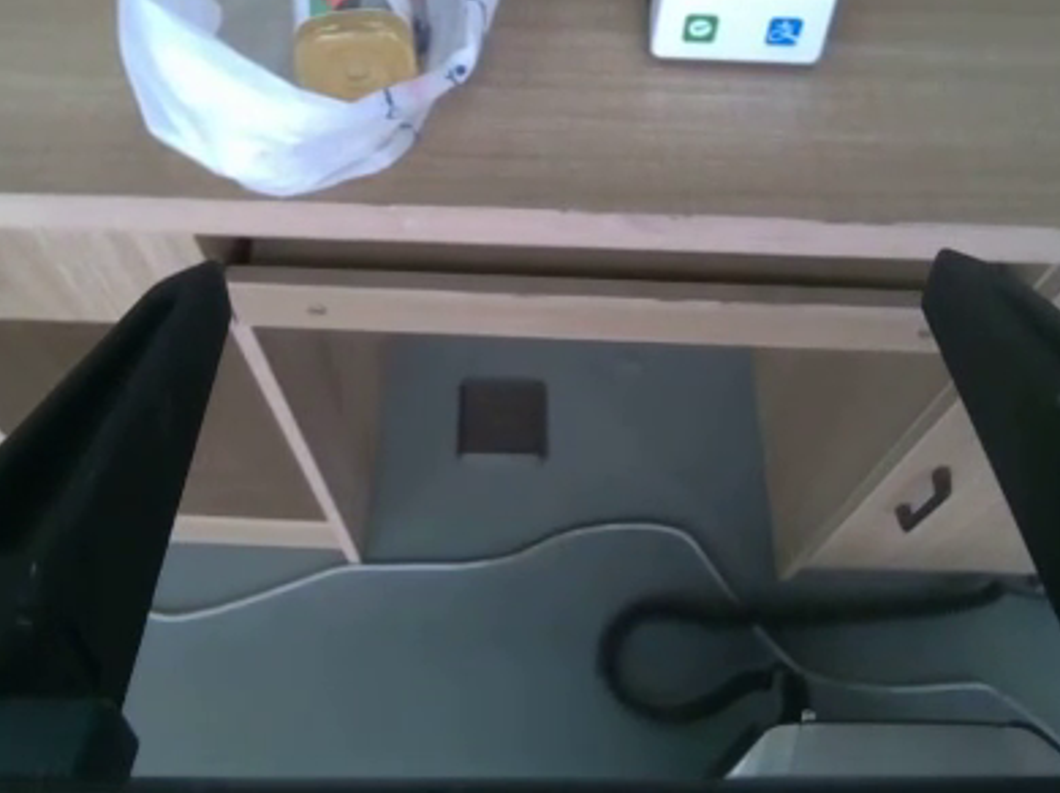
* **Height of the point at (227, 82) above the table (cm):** 8.3
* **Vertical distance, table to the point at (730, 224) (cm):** 0.0
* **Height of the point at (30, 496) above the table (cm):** 26.9
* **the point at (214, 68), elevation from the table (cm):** 8.7
